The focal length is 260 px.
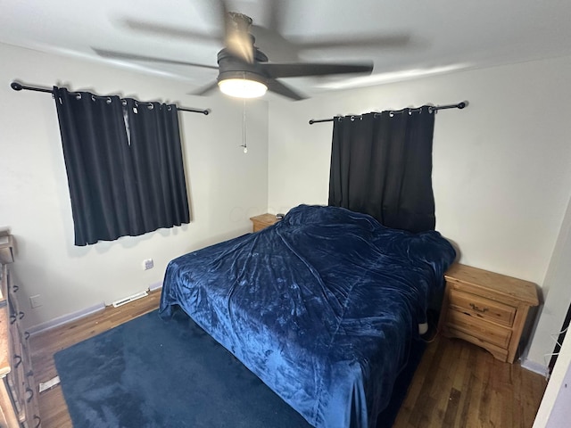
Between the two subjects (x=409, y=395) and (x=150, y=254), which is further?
(x=150, y=254)

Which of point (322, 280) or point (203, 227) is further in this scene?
point (203, 227)

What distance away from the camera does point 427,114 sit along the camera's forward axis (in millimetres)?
2371

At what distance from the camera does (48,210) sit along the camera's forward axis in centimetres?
212

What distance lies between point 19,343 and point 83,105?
1750 mm

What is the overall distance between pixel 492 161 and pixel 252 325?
7.55ft

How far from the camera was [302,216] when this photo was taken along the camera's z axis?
304 cm

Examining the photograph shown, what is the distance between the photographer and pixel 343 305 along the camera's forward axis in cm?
163

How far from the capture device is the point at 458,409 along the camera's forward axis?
5.27 ft

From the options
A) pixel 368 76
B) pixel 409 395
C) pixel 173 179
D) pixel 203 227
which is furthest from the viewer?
pixel 203 227

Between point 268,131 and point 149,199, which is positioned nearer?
point 149,199

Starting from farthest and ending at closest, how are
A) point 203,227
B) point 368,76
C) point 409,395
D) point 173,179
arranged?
point 203,227
point 173,179
point 368,76
point 409,395

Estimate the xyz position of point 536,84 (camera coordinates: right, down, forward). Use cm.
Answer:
(186, -96, 189)

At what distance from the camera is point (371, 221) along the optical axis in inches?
106

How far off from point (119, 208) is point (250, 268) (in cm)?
141

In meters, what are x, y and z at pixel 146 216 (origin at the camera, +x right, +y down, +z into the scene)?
(-1.41, 0.02, 2.60)

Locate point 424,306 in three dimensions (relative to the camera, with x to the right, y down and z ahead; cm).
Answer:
(102, 68, 189)

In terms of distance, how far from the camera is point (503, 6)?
117 centimetres

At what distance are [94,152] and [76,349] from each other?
1.60m

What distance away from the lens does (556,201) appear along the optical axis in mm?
1921

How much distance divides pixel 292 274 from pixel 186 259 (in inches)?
38.1

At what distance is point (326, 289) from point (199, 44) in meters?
1.83

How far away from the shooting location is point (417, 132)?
244cm
